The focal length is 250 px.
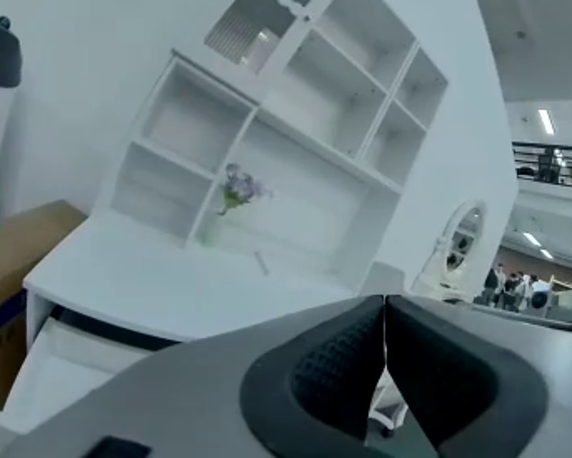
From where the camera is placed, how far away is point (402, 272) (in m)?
1.548

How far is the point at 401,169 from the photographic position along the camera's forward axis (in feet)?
3.503

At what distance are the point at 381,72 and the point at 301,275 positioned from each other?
39.72 inches

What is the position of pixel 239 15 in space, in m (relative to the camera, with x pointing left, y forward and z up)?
(0.195, 0.635, 0.622)

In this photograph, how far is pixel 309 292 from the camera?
1.006m

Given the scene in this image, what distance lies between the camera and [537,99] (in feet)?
9.893

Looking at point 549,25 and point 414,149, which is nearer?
point 414,149

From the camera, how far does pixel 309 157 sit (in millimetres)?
1125

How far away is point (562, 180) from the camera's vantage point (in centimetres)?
266.0

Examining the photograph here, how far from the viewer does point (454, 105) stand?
4.261ft

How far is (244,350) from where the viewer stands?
0.081 metres

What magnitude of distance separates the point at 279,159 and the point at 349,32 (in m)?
0.696

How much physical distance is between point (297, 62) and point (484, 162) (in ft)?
5.654

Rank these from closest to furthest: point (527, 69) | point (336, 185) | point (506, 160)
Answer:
point (336, 185), point (506, 160), point (527, 69)

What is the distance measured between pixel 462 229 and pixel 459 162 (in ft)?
2.082

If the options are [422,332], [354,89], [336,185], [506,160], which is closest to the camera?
[422,332]

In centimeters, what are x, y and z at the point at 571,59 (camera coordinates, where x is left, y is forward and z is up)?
(-482.0, 182.8, 293.9)

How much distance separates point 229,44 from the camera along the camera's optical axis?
0.661 meters

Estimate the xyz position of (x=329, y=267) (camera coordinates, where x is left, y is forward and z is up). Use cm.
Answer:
(-21.8, 133.2, -20.4)

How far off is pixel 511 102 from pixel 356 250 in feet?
18.305

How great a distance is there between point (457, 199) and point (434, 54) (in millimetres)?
1088

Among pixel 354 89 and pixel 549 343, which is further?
pixel 354 89
